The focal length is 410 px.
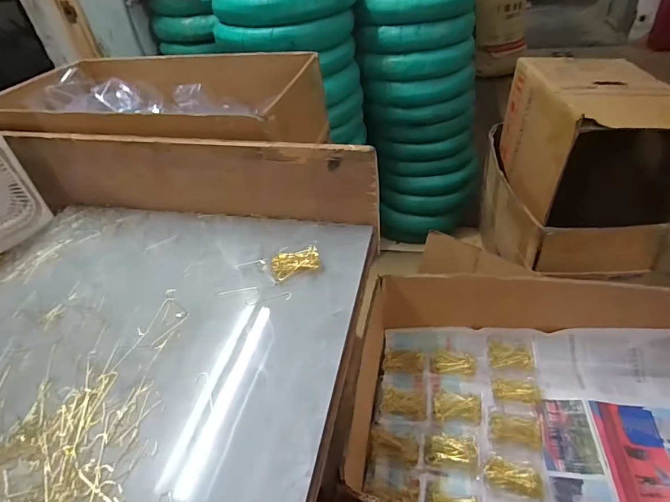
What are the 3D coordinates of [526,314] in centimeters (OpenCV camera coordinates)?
(34.4, 11.2, 74.0)

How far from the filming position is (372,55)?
4.568 feet

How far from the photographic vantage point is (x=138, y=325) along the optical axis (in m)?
0.572

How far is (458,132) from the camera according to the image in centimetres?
157.7

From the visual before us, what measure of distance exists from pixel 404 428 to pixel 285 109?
0.561 m

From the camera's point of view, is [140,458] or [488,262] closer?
[140,458]

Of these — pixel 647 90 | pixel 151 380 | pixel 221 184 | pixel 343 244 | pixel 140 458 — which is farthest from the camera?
pixel 647 90

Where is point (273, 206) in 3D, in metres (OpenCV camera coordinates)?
(-0.107, -0.078, 0.719)

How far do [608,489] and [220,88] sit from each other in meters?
1.013

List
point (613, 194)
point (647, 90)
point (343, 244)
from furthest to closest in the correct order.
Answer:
point (613, 194) > point (647, 90) > point (343, 244)

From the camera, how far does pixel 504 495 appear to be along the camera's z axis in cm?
57.9

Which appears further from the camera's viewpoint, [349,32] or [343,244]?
[349,32]

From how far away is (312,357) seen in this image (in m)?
0.512

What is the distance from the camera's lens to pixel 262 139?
2.215 ft

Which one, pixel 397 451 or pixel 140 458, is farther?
pixel 397 451

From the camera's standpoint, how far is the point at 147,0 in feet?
4.781

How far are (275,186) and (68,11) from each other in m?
1.171

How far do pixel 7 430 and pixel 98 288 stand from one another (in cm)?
21.7

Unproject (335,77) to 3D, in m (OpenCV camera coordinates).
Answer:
(0.002, -0.586, 1.354)

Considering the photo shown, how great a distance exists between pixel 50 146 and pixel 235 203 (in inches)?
13.62

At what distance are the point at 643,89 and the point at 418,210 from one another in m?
0.860

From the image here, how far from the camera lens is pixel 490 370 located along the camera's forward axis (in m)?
0.721

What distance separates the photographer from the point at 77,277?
66.7cm
